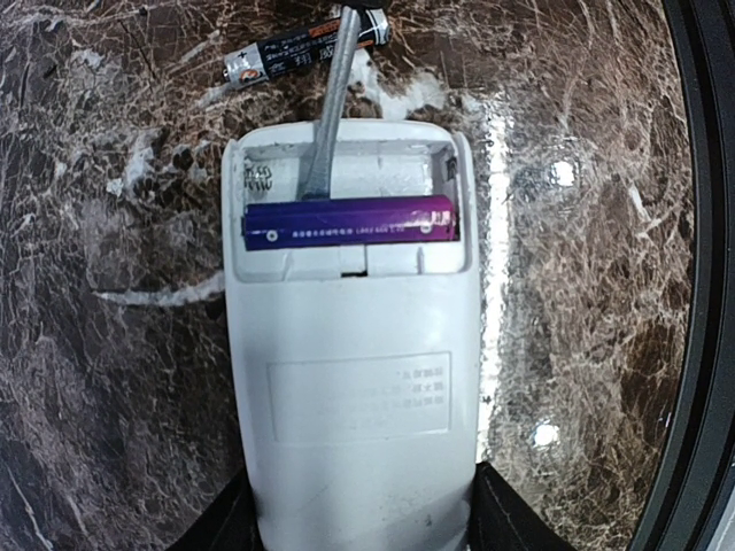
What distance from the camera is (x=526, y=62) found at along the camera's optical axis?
0.299 ft

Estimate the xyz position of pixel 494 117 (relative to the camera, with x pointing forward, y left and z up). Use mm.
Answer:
(92, -35, 41)

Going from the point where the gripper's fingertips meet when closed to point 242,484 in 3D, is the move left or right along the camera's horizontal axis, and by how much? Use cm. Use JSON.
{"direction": "left", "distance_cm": 2.9}

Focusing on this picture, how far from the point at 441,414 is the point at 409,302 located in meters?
0.03

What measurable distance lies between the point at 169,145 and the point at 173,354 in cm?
5.6

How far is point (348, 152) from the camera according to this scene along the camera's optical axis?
0.279 feet

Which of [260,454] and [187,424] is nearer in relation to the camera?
[260,454]

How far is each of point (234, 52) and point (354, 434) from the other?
0.09 metres

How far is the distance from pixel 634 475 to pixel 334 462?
0.10 m

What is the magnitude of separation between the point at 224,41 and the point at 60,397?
0.394 ft

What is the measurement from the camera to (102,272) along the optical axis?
0.10m

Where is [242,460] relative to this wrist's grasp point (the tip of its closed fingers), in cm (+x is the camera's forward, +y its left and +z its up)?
(0.6, 3.4, 0.3)

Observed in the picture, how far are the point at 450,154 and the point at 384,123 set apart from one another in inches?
0.65

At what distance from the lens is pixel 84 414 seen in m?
0.10

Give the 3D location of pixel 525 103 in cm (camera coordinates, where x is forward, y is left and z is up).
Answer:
(9.2, -4.5, 4.6)

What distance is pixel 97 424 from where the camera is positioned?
0.10m

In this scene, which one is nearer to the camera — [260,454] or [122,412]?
[260,454]

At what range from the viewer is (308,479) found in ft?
0.25

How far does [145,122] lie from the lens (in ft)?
0.31

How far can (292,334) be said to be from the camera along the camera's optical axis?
0.251 feet

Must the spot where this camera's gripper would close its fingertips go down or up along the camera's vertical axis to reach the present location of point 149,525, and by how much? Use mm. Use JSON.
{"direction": "down", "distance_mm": 28}

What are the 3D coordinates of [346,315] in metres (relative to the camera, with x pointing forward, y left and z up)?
(0.077, 0.002, -0.007)

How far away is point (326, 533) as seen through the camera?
3.07 inches

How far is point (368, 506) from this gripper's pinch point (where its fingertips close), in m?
0.01
